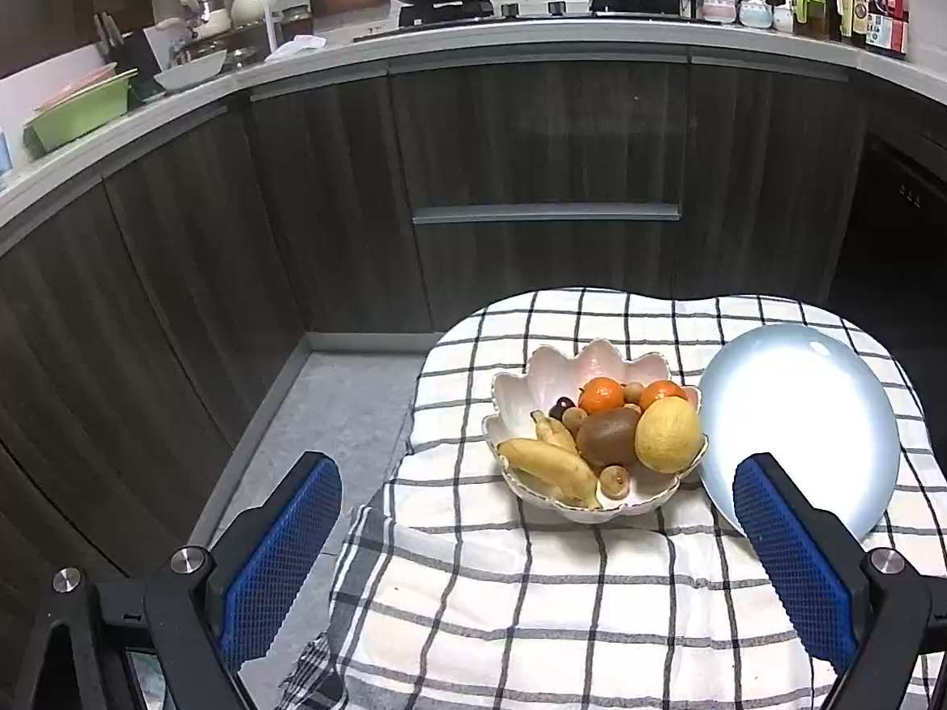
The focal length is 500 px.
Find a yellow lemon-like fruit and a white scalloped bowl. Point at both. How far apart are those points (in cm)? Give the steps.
Yellow lemon-like fruit: at (666, 438), depth ~ 36.6 cm
White scalloped bowl: at (549, 376), depth ~ 49.5 cm
Difference across the image ~ 9.3 cm
Depth difference = 49.5 - 36.6 = 12.9 cm
Distance = sqrt(difference across the image**2 + depth difference**2) = sqrt(9.3**2 + 12.9**2) = 15.9 cm
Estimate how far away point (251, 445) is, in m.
1.029
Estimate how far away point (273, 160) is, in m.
0.994
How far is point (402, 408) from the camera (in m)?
1.187
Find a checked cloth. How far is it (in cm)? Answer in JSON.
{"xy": [509, 658], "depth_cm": 29.9}
